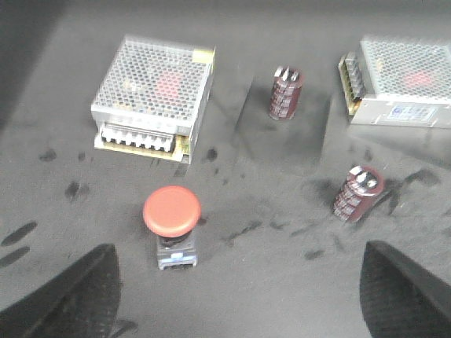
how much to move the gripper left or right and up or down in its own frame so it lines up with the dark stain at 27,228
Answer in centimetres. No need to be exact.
18 cm to the left and 10 cm down

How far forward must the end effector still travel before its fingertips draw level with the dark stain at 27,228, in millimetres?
195 mm

